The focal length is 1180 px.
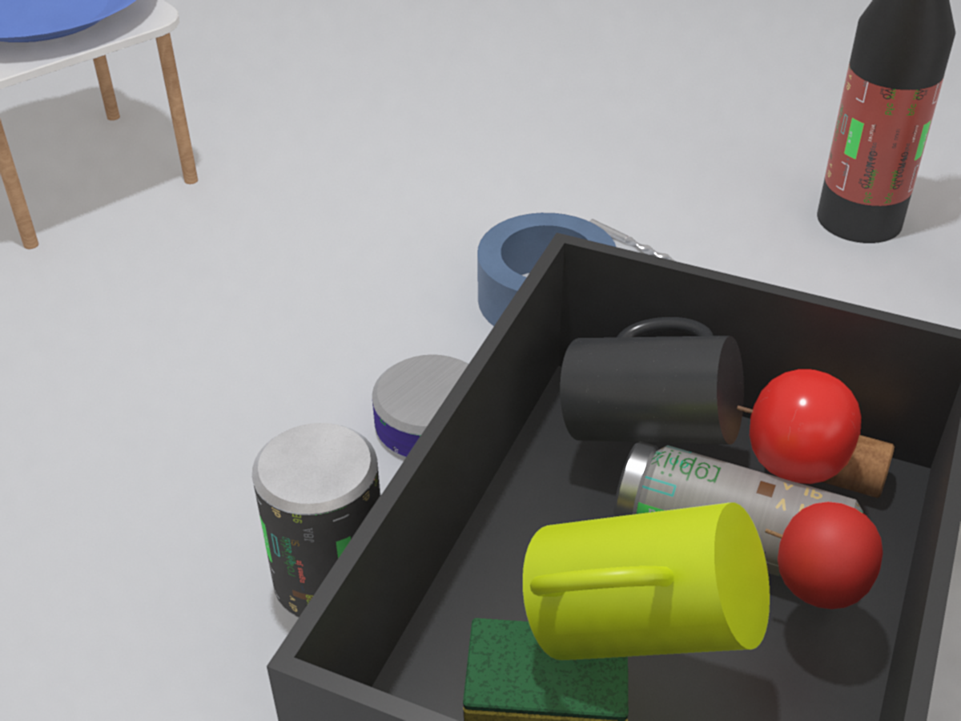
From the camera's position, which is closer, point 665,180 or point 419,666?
point 419,666

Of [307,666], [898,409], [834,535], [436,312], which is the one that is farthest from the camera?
[436,312]

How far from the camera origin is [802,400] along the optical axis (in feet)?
2.40

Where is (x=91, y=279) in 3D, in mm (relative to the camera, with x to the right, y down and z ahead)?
(-334, -70, 1015)

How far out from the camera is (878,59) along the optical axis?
0.94 m

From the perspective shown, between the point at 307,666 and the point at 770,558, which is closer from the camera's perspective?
the point at 307,666

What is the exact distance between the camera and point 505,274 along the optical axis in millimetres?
936

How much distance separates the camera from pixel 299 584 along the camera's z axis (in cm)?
71.6

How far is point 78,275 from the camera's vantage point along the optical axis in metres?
1.02

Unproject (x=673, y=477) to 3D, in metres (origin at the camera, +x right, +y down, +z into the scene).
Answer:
(0.123, 0.075, 0.752)

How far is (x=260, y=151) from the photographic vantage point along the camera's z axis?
1171 millimetres

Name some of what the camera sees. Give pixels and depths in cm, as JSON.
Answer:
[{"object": "mug", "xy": [653, 385], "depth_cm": 75.7}]

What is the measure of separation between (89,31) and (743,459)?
64.5 cm

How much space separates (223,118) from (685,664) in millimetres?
771

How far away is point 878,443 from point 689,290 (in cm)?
16.5

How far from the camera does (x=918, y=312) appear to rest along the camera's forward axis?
97.2cm

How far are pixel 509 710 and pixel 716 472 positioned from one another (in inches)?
8.10

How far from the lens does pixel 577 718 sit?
25.85 inches
